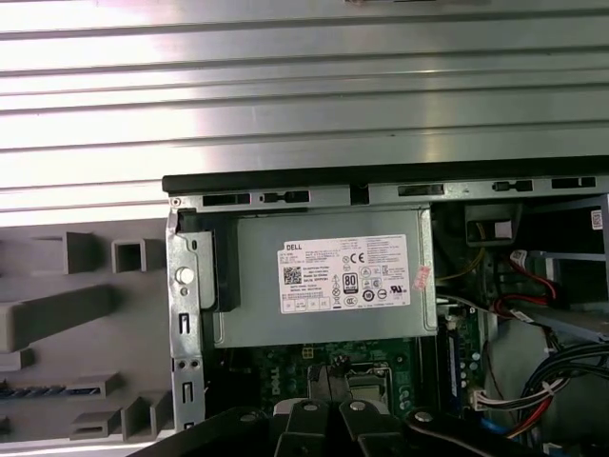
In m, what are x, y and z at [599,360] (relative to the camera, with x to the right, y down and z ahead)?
(0.242, 0.103, 0.304)

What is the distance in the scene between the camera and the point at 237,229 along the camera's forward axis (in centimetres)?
22.3

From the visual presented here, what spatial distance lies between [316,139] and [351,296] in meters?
0.210

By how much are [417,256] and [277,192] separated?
9.1cm

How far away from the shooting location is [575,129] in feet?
1.277

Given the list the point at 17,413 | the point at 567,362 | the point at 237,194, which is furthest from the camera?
the point at 17,413

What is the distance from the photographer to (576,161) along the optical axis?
21.8 centimetres

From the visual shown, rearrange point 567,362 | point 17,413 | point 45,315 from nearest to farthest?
point 45,315 < point 567,362 < point 17,413

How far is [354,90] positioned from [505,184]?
21.7cm

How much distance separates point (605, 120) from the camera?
15.35 inches

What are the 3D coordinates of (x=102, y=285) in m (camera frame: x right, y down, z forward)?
(-0.198, 0.051, 0.369)

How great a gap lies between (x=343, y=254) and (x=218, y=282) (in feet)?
0.242

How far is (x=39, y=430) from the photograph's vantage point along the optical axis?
365 millimetres

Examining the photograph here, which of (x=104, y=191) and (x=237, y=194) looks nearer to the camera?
(x=237, y=194)

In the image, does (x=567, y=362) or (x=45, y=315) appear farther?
(x=567, y=362)

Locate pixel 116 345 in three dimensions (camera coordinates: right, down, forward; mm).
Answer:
(-184, 110, 370)

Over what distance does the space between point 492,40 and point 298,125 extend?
22.3 cm

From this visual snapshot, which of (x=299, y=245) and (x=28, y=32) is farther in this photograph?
(x=28, y=32)

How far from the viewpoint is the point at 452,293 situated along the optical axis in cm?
36.6

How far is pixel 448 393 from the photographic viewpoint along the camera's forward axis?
1.148 feet

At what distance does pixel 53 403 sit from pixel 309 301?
0.312 m

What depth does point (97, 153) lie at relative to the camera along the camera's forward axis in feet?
1.249

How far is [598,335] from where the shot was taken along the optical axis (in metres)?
0.235
